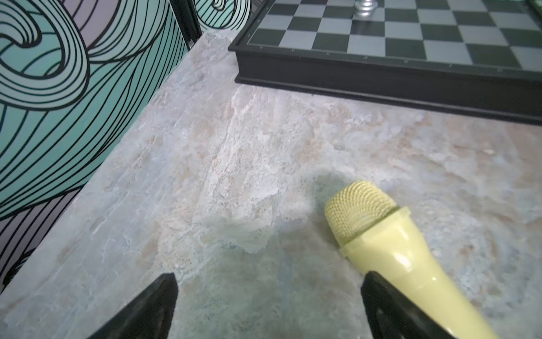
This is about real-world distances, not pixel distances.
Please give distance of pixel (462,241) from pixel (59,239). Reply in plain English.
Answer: ~33.4 centimetres
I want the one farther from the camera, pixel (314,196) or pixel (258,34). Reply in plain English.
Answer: Pixel (258,34) sits farther back.
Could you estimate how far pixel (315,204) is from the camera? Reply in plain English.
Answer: The depth is 16.5 centimetres.
